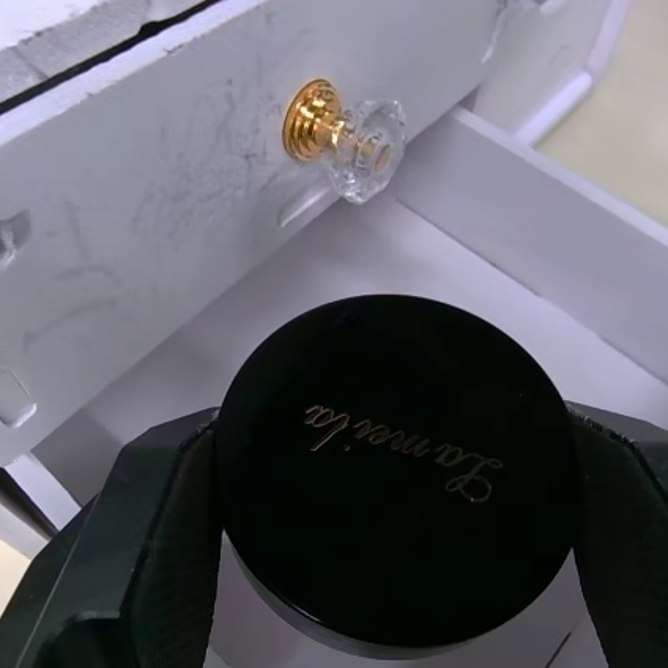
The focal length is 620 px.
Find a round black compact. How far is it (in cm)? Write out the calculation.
Location: (397, 468)
Endpoints: (375, 296), (420, 654)
Size in pixels = √((420 − 375)² + (654 − 296)²) = 361 px
Real size ≈ 5.0 cm
Depth = focal length × real size ÷ size in pixels = 620 × 5.0 ÷ 361 = 8.6 cm
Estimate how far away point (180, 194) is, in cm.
9.3
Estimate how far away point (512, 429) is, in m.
0.086
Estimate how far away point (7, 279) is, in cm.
7.7
